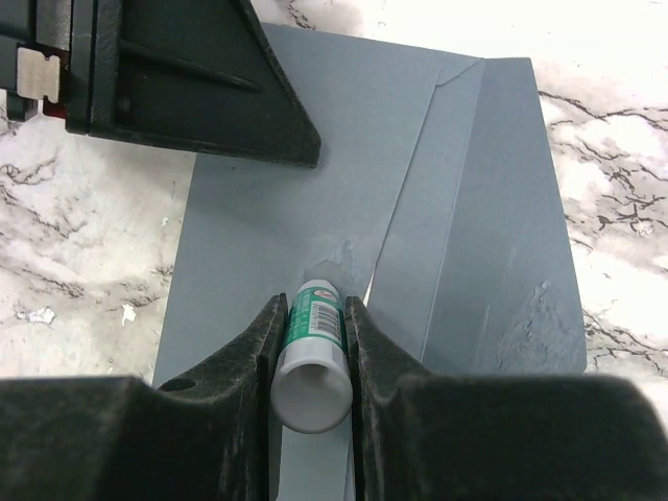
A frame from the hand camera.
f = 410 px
sensor-to-point (103, 229) distance: 181mm
sensor-to-point (545, 101) distance: 163mm
sensor-to-point (325, 39) distance: 171mm
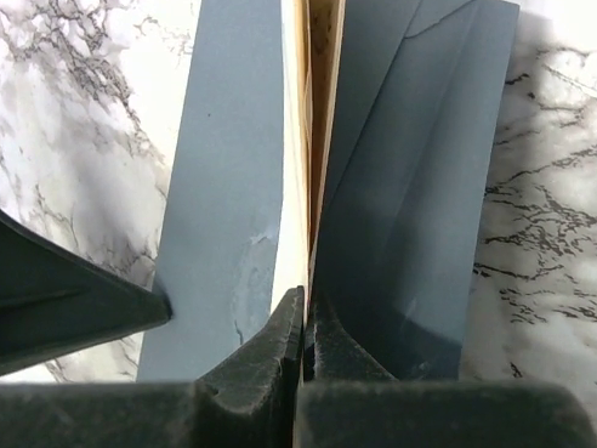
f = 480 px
sensor-to-point (176, 10) distance: 203mm
sensor-to-point (279, 47) distance: 164mm
sensor-to-point (564, 210) distance: 109mm
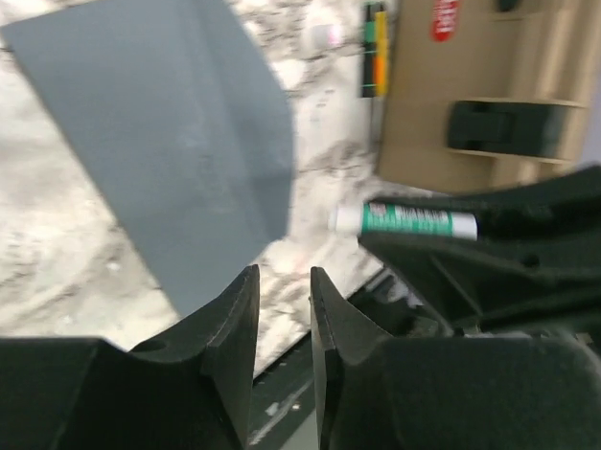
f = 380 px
sensor-to-point (89, 178) distance: 214mm
sensor-to-point (285, 104) distance: 335mm
sensor-to-point (467, 68) distance: 414mm
